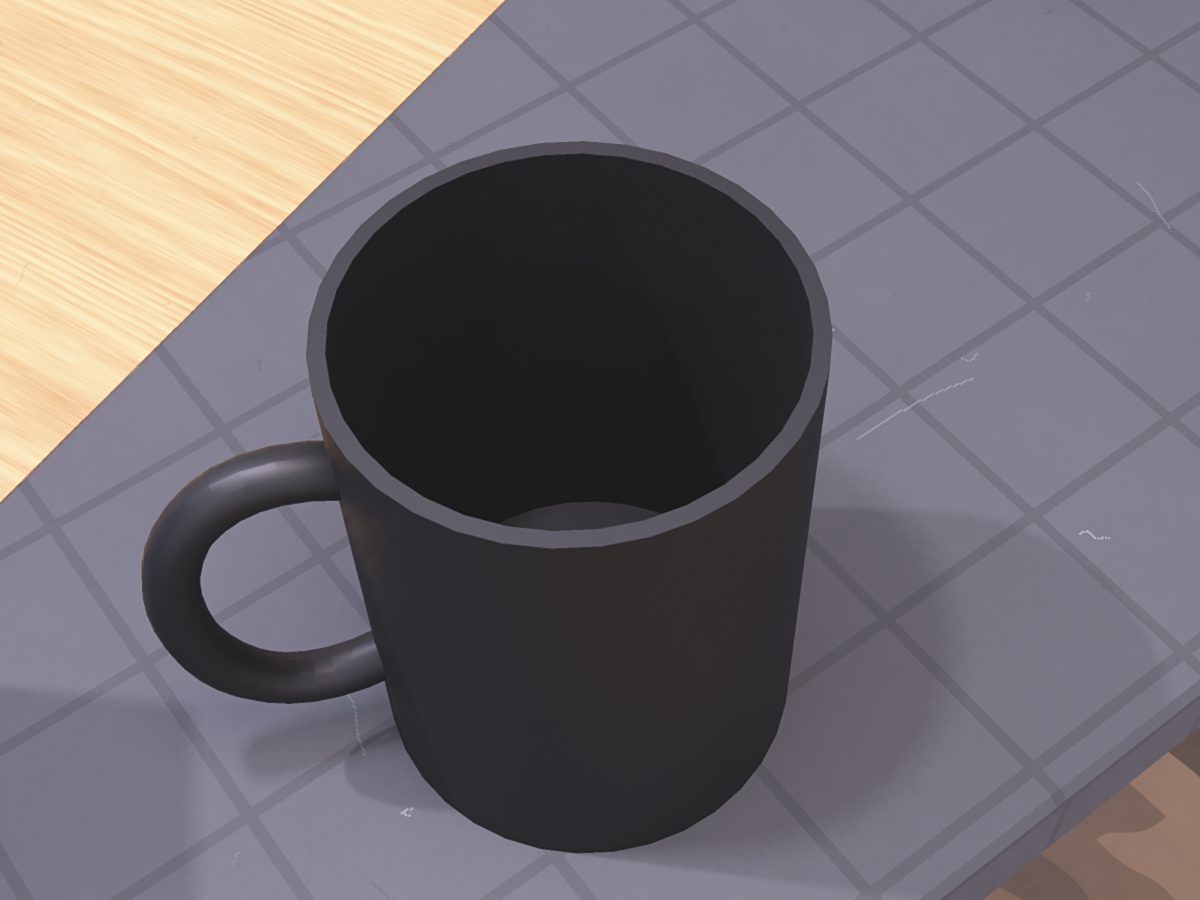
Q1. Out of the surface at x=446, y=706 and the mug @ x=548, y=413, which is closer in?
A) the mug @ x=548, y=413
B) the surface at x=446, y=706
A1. B

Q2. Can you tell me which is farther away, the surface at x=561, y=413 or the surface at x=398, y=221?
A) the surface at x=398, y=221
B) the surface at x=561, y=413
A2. B

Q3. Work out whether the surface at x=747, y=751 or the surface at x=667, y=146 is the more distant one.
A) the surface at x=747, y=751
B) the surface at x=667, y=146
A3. B

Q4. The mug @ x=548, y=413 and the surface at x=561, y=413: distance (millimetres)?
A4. 3 mm

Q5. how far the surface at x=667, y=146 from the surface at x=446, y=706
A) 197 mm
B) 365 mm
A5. A

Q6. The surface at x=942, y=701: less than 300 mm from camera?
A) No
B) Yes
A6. A

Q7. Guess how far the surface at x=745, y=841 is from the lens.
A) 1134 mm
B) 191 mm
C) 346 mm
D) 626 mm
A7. C

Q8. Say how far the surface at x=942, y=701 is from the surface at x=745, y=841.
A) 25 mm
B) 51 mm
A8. B

